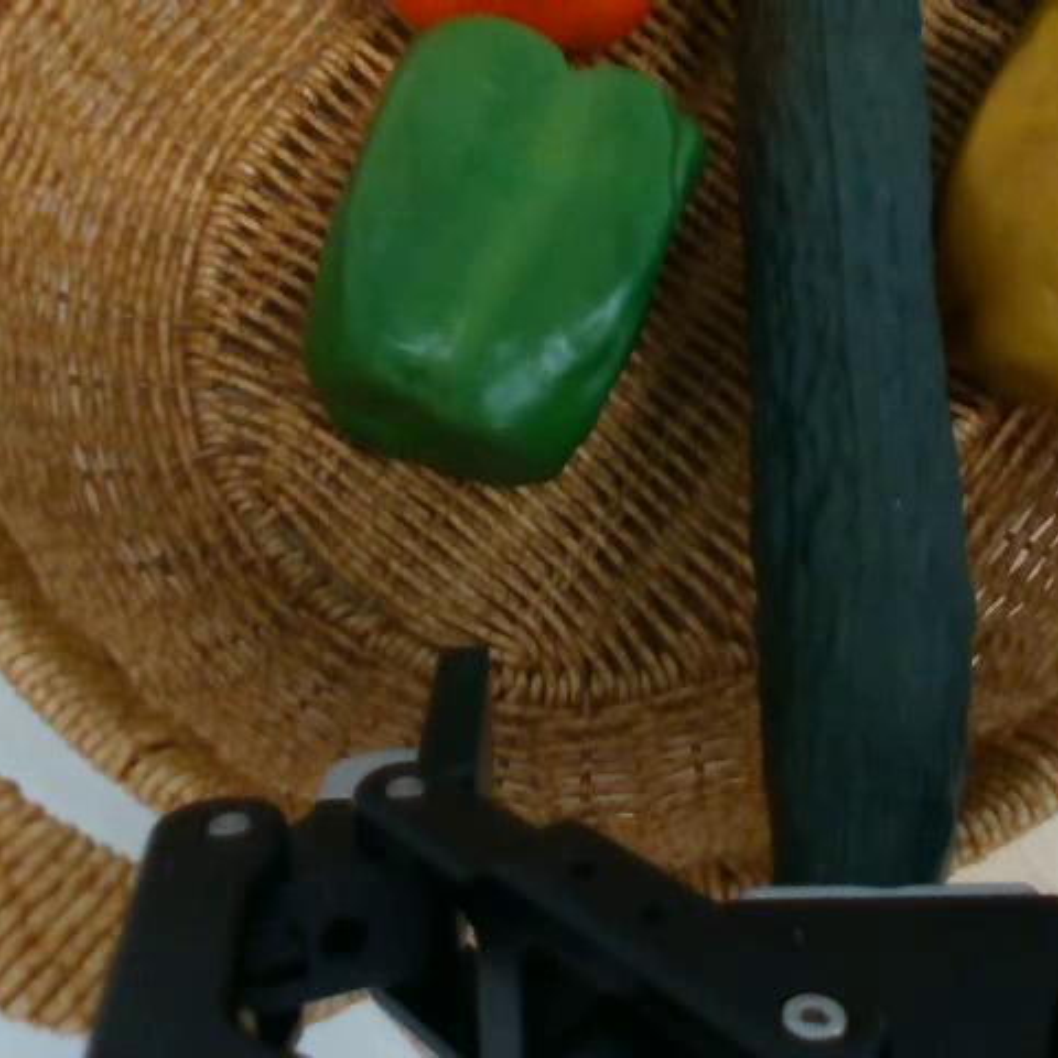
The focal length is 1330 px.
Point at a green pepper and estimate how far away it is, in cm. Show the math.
Position in the image: (521, 188)
Edges: (412, 459), (570, 69)
Size in the image = √((570 - 412)² + (459 - 69)²) = 421 px
Real size ≈ 8.0 cm
Depth = focal length · real size / size in the image = 1330 · 8.0 / 421 = 25.3 cm
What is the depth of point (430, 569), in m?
0.289
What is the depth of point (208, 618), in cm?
27.4
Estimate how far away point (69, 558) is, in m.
0.252
